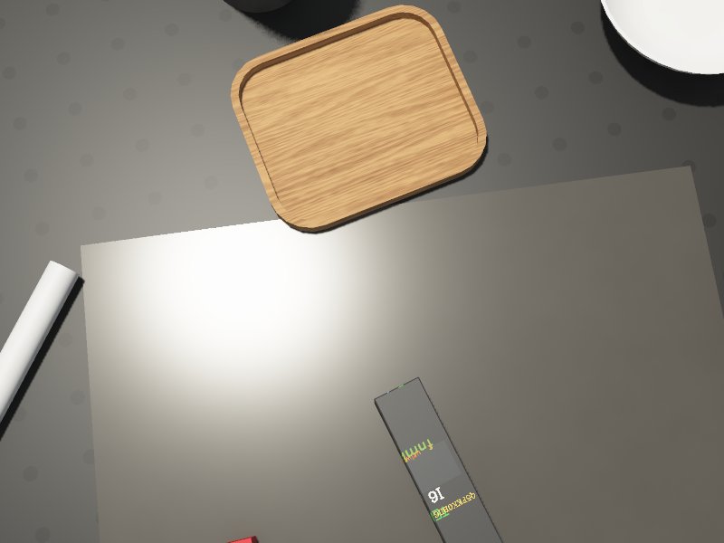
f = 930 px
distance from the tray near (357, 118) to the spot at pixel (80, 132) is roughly 23cm
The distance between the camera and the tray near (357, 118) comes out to 78cm.
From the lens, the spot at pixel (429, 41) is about 79cm away.
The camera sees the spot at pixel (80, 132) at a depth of 78cm.
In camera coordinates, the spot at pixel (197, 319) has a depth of 74cm.
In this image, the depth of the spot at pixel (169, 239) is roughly 76cm.
